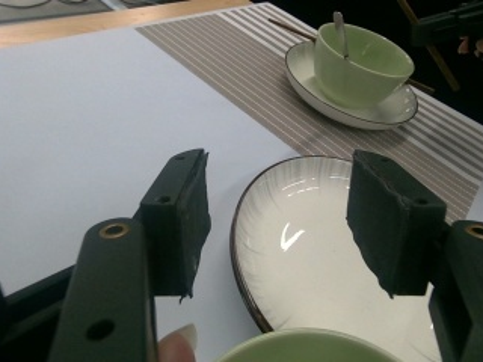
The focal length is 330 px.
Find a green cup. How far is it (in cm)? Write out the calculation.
Position in the image: (358, 79)
Edge pixels: (314, 56), (403, 81)
Apparent span = √((403 - 314)² + (81 - 56)²) = 92 px
Actual span ≈ 10.3 cm
Depth = focal length · actual span / apparent span = 330 · 10.3 / 92 = 36.9 cm
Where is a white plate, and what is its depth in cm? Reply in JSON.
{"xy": [308, 282], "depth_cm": 22.9}
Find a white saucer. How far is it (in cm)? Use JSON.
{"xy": [393, 112], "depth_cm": 41.3}
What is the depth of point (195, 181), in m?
0.09
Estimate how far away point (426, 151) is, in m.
0.40
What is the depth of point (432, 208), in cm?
7.4
